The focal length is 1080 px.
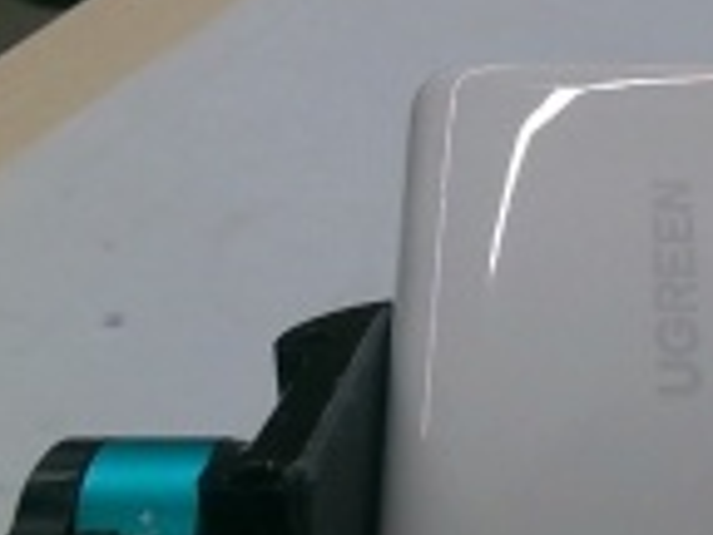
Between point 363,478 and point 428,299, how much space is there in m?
0.019

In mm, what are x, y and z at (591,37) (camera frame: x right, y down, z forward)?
(82, -80, 375)

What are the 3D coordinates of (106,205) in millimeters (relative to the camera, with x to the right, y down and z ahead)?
(-78, -19, 373)

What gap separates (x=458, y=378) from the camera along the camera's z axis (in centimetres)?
9.5

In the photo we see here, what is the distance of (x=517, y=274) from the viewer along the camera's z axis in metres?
0.100

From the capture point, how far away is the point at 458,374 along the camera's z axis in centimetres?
9.6

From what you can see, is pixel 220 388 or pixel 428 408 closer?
pixel 428 408

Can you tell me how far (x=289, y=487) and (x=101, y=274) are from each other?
28.4cm

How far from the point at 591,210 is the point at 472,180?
13 mm

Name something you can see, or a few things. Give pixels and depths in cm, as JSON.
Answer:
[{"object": "white wall charger", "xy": [651, 349], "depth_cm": 9.3}]

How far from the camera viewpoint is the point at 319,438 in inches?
3.23

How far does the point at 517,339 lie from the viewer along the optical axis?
96 mm

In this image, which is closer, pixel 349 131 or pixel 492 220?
pixel 492 220

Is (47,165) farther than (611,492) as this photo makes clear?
Yes

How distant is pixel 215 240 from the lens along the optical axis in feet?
1.146

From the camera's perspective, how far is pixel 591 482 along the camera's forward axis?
8.8 centimetres

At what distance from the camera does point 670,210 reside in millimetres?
101

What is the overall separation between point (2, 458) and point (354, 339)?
0.769ft
